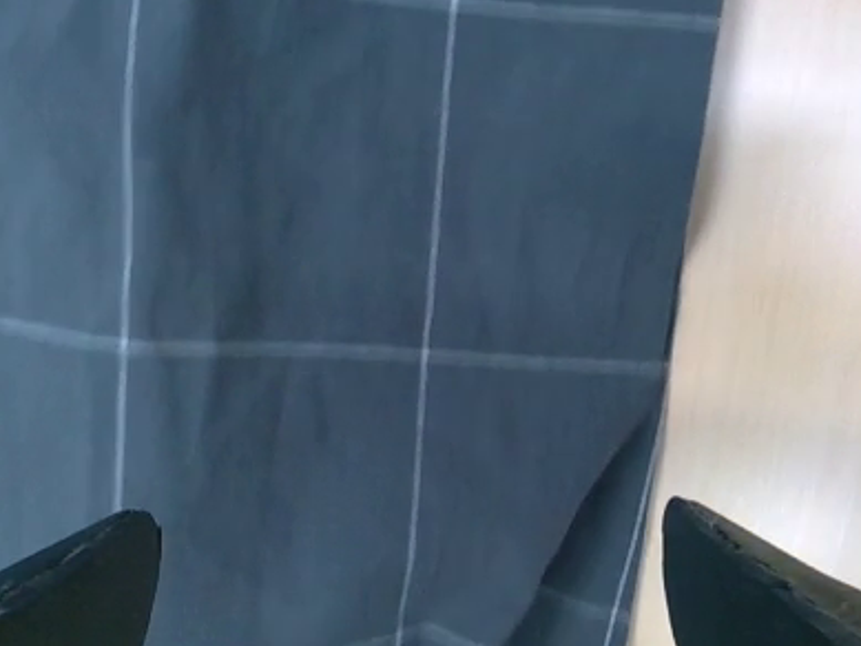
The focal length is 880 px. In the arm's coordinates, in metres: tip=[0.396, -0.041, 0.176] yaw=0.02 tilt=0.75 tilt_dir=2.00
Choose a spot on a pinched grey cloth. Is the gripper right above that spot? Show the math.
Pinched grey cloth: at (353, 268)
Where the gripper would land: (571, 394)
Gap right in the picture ~ -0.062 m
Gap up in the picture ~ 0.039 m
Picture right, in the arm's axes = (cos(yaw), sin(yaw)) = (cos(0.02), sin(0.02)) = (1.000, 0.020)
Picture up, in the arm's axes = (-sin(yaw), cos(yaw)) = (-0.020, 1.000)
Move = gap right * picture right + gap up * picture up = -0.062 * (1.000, 0.020) + 0.039 * (-0.020, 1.000) = (-0.063, 0.038) m
New position = tip + move = (0.396, -0.041) + (-0.063, 0.038) = (0.333, -0.003) m
Length of the move = sqrt((-0.063)**2 + 0.038**2) = 0.074 m
Lined up (within 0.02 m)? 0.074 >= 0.02, so no
